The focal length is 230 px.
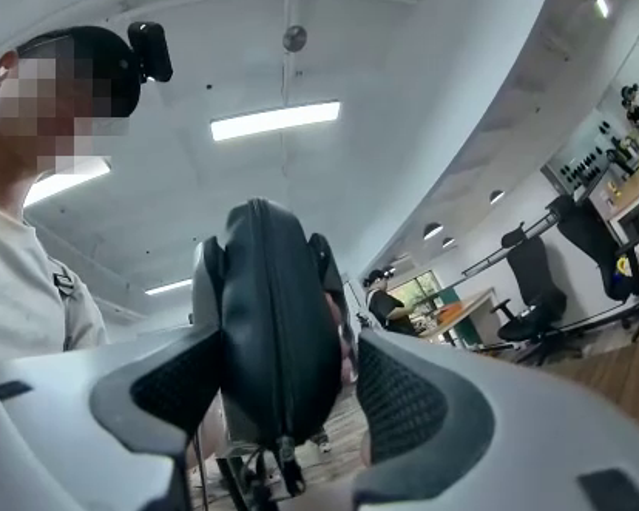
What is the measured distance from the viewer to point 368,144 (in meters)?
3.509

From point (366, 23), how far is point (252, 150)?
7.061 ft

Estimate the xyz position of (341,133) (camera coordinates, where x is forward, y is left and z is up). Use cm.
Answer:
(326.0, -37.9, 185.2)

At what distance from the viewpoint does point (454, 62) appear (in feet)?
5.568

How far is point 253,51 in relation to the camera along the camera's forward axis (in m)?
1.687

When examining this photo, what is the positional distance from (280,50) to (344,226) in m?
4.125

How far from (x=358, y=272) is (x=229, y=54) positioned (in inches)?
198.44

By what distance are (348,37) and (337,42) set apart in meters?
0.140

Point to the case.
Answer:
(272, 328)

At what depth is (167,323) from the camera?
5.203 meters

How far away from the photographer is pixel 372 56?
218.7cm

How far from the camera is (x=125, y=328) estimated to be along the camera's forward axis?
4560 mm

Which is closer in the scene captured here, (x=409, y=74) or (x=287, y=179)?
(x=409, y=74)

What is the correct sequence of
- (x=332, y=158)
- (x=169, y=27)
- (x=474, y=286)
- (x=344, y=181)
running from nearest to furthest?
(x=169, y=27)
(x=474, y=286)
(x=332, y=158)
(x=344, y=181)

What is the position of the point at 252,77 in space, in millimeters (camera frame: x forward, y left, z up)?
(1951, 683, 1870)

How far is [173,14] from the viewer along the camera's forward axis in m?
1.054

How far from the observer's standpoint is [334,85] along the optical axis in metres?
2.421

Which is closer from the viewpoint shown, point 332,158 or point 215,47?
point 215,47
